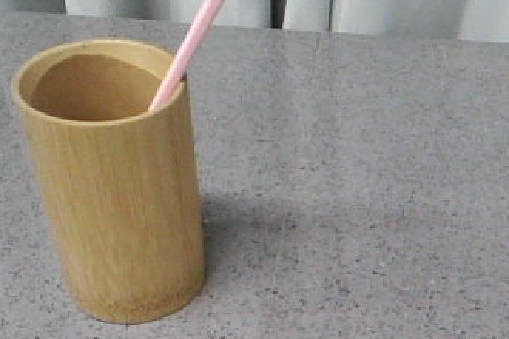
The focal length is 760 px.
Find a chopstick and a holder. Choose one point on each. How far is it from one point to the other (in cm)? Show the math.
Chopstick: pixel (215, 0), depth ~ 33.2 cm
Holder: pixel (114, 185), depth ~ 35.0 cm
Offset across the image ~ 9.2 cm
Depth offset = 35.0 - 33.2 = 1.8 cm
Total distance = sqrt(offset across the image**2 + depth offset**2) = sqrt(9.2**2 + 1.8**2) = 9.4 cm
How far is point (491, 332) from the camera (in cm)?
41.9
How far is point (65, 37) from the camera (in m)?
0.66
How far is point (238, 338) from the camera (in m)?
0.41
